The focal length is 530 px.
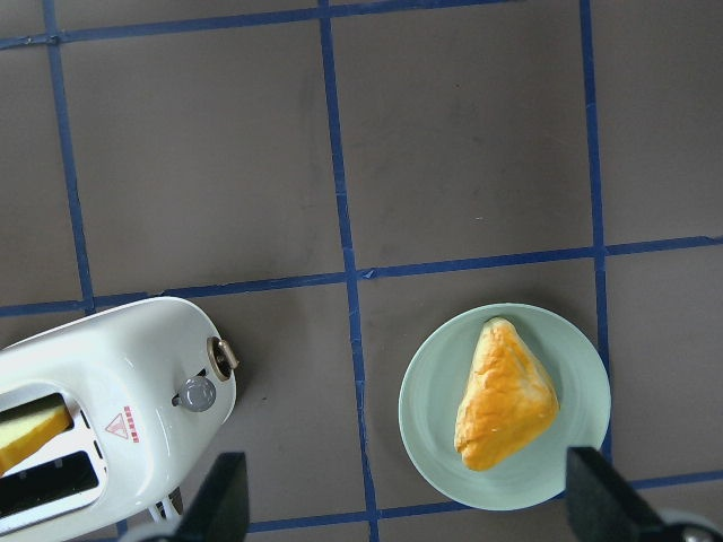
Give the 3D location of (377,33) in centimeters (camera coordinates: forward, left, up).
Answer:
(47.3, -1.3, 21.4)

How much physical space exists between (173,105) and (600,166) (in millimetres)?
397

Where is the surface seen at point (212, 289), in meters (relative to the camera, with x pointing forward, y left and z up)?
(0.493, 0.142, -0.017)

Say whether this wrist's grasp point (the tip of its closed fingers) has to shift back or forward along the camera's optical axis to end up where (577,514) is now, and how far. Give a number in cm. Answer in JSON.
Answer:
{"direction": "back", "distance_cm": 2.2}

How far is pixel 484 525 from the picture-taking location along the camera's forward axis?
0.523 metres

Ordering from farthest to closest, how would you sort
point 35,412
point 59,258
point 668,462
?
1. point 668,462
2. point 59,258
3. point 35,412

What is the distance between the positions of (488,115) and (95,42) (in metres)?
0.360

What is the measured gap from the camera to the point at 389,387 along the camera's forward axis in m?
0.508

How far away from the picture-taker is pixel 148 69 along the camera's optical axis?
47.1 cm

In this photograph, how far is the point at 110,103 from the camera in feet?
1.552

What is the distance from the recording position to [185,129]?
0.477 m

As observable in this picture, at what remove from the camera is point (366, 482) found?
517mm

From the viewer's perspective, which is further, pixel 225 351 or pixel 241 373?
pixel 241 373

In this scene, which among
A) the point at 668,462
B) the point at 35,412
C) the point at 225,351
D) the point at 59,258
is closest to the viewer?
the point at 35,412

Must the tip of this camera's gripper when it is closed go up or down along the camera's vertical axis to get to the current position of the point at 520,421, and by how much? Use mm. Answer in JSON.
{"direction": "down", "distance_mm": 75}

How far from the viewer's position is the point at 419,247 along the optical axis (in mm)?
495

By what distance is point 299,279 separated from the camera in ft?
1.623

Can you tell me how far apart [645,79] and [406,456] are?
0.422m

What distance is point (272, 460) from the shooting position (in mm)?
512

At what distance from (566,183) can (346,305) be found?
9.30 inches

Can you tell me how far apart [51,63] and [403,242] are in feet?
1.167

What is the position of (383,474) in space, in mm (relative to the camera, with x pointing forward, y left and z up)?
(516, -19, -200)

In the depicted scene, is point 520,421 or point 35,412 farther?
point 520,421

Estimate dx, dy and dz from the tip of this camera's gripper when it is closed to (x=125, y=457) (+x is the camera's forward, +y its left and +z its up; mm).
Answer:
(179, 166, -63)

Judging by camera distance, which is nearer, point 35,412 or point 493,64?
point 35,412

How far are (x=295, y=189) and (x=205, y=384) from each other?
0.206 meters

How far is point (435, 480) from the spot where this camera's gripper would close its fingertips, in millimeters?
372
